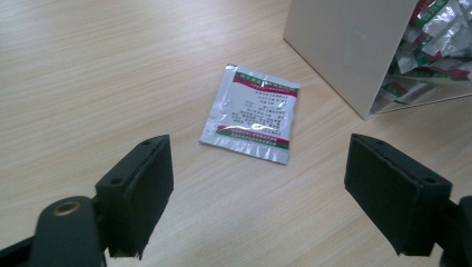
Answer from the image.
A gripper closing on the packet @ <248, 126> needs an opening of about 0.07 metres.
